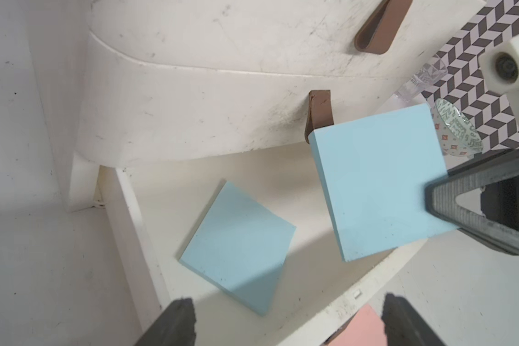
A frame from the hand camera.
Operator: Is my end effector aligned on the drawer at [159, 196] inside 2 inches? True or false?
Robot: False
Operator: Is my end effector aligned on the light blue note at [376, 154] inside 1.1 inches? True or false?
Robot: False
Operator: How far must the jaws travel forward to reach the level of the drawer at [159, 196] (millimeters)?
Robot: About 143 millimeters along the axis.
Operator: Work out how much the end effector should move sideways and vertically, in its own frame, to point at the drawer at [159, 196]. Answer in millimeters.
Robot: Go 98 millimeters to the left and 75 millimeters down.
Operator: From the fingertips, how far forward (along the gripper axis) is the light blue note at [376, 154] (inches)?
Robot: Roughly 4.4 inches.
